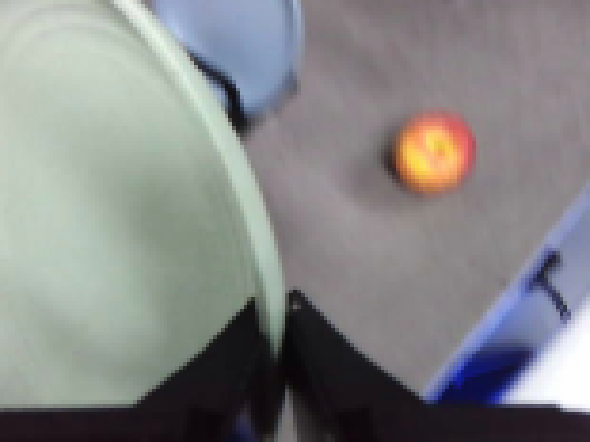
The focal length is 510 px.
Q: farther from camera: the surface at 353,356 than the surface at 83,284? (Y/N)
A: N
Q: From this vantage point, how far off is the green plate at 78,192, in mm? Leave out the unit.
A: 182
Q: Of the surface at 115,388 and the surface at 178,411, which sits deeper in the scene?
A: surface at 115,388
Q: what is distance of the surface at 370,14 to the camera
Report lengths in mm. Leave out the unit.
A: 620
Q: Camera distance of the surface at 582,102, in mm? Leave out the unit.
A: 540
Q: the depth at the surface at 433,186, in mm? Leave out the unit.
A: 474
